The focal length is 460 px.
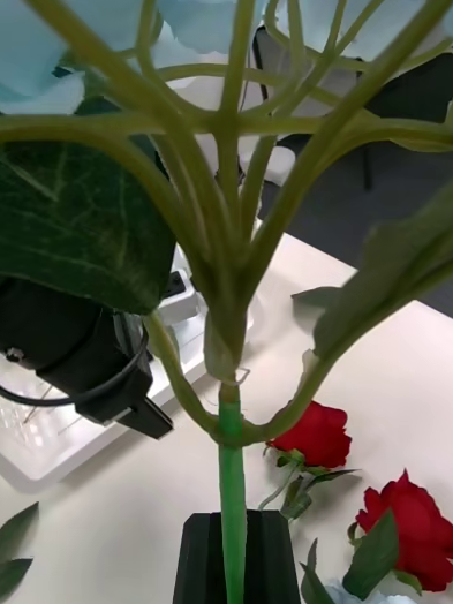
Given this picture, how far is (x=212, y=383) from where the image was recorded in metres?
0.595

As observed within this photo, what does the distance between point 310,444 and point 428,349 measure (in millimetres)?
212

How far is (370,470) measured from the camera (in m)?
0.461

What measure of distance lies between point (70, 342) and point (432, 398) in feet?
1.280

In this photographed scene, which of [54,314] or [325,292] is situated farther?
[325,292]

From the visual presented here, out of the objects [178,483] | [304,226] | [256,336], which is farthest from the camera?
[304,226]

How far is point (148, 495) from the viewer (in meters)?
0.507

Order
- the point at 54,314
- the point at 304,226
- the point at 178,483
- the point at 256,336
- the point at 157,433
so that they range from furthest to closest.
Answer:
the point at 304,226 > the point at 256,336 > the point at 178,483 > the point at 157,433 > the point at 54,314

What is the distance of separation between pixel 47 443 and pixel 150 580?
231 mm

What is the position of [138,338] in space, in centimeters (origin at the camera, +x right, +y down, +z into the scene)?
(-7.4, 3.1, 38.1)

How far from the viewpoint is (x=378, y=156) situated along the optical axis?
2.299 meters

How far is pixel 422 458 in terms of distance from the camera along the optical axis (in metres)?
0.456

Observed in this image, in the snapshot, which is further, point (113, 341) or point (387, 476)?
point (387, 476)

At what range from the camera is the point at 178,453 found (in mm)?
536

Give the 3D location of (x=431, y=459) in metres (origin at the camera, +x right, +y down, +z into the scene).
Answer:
(0.206, 0.159, 0.453)

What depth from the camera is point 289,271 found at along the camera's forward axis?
2.366ft

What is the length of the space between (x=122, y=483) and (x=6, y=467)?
5.06 inches

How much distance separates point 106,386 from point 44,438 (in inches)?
12.05

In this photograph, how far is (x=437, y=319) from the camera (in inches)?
22.76

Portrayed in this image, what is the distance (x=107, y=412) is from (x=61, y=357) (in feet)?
0.201

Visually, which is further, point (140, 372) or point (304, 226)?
point (304, 226)

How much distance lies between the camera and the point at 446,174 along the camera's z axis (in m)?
2.028

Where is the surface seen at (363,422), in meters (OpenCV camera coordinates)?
(0.152, 0.134, 0.502)
